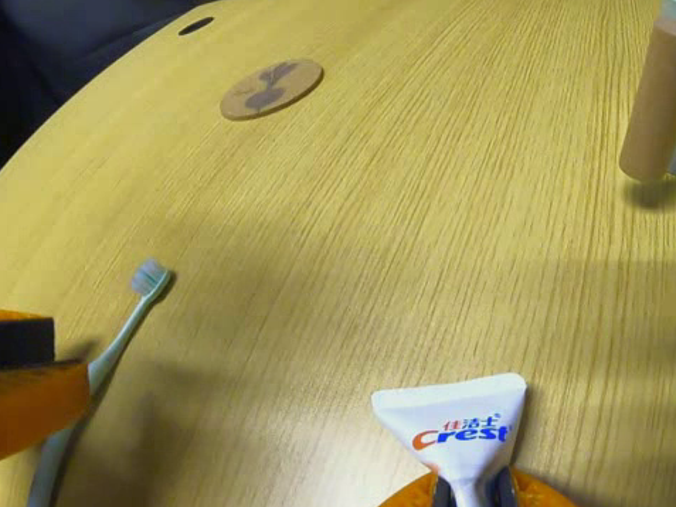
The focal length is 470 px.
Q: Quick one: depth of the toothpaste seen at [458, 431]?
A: 12.4 cm.
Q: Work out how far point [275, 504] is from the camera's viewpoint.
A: 14.1 cm.
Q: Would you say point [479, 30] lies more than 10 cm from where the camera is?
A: Yes.
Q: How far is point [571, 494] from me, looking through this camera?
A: 11.1 cm.
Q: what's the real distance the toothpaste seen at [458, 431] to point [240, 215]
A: 16.7 cm.
